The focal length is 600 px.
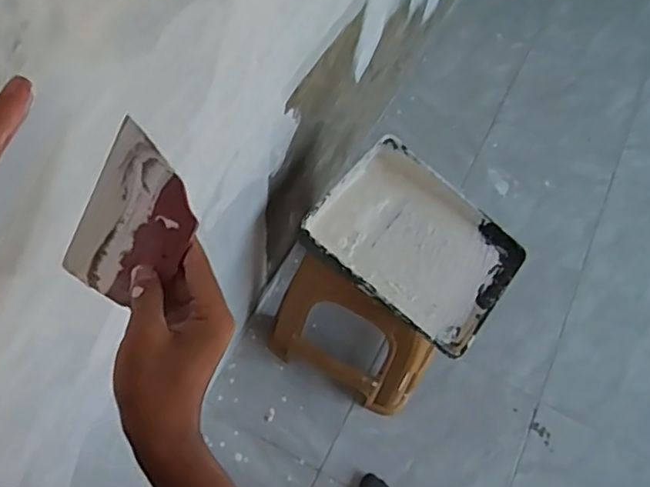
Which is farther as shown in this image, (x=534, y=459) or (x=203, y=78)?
(x=534, y=459)

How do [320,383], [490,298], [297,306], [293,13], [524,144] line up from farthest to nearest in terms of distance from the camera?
[524,144]
[320,383]
[297,306]
[490,298]
[293,13]

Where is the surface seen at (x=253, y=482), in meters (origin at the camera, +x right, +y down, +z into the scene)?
(-0.152, 0.510, 1.290)

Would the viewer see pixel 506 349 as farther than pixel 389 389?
Yes

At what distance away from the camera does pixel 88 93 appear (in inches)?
17.86

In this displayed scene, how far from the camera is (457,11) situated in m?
2.01

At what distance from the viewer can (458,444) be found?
1351mm

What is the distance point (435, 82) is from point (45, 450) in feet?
4.96

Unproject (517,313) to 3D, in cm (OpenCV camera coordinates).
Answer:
(47.5, 17.3, 149.0)

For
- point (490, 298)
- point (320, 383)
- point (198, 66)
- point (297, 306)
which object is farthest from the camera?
point (320, 383)

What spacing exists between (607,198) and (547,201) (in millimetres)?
188

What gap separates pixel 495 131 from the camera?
5.833 ft

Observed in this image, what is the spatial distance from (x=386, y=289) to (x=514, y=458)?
59.5cm

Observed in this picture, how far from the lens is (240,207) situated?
949 millimetres

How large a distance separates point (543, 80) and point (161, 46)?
5.327 ft

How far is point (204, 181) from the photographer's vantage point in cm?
75.0

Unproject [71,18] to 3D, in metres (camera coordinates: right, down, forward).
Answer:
(-0.167, -0.149, 0.396)

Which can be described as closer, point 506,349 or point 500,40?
point 506,349

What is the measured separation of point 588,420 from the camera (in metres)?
1.42

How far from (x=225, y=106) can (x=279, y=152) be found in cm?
30.2

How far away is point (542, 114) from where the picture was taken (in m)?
1.81

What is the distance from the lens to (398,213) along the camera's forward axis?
1.11 metres

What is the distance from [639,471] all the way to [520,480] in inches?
11.16
